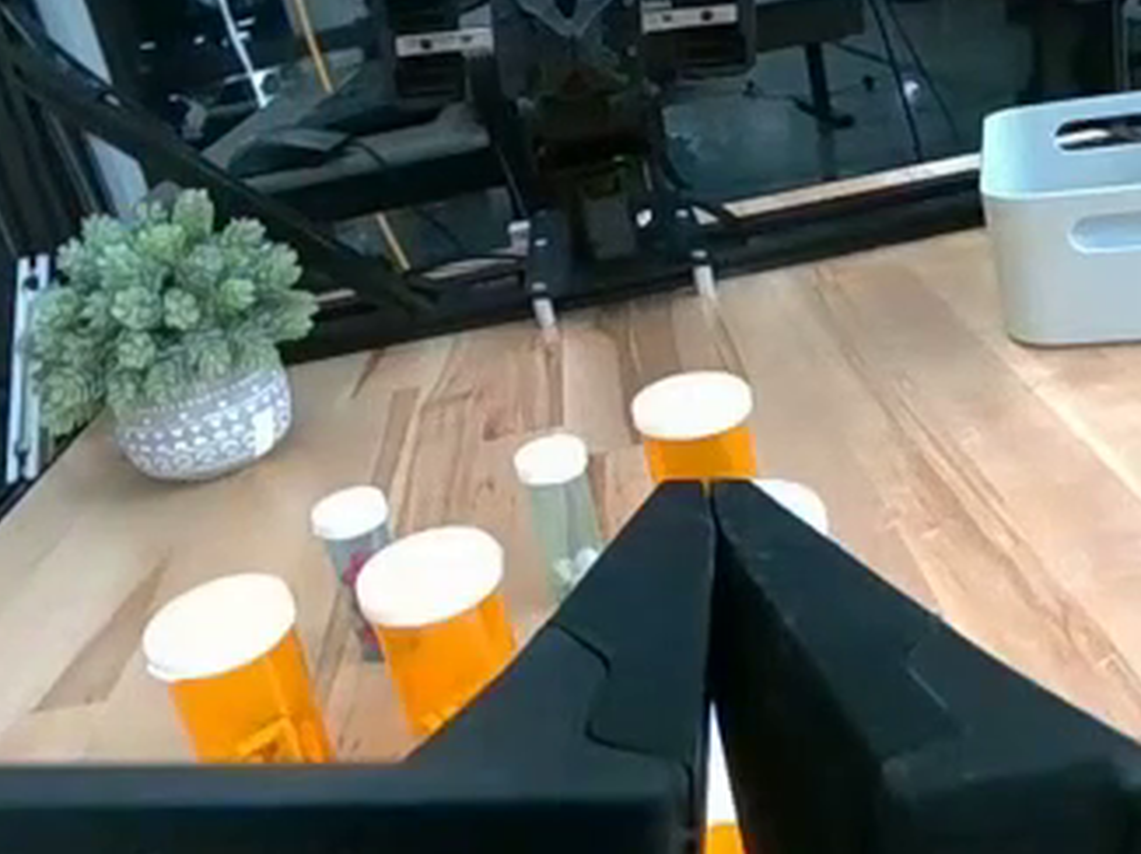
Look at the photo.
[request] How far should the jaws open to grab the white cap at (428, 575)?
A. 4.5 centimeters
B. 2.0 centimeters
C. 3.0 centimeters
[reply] A.
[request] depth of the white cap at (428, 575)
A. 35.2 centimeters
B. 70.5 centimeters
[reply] A.
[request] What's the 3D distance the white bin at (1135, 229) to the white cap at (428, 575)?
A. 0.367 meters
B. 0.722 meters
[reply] A.
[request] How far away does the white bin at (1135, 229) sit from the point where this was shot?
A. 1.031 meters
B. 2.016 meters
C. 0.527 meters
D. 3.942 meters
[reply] C.
